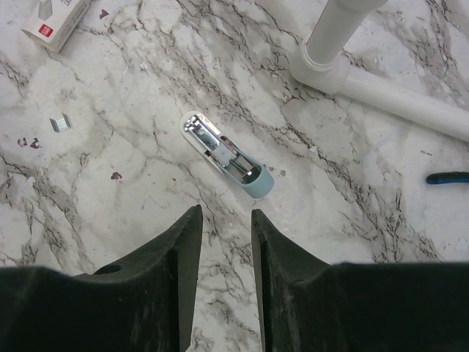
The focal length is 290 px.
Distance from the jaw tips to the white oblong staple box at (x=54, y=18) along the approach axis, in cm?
18.1
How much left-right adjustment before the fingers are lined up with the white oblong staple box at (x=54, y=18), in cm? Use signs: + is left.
14.9
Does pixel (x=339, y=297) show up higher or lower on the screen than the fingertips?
Lower
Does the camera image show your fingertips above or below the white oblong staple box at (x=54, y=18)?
Below
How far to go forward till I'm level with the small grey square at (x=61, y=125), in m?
0.126
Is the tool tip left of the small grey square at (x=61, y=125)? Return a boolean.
False
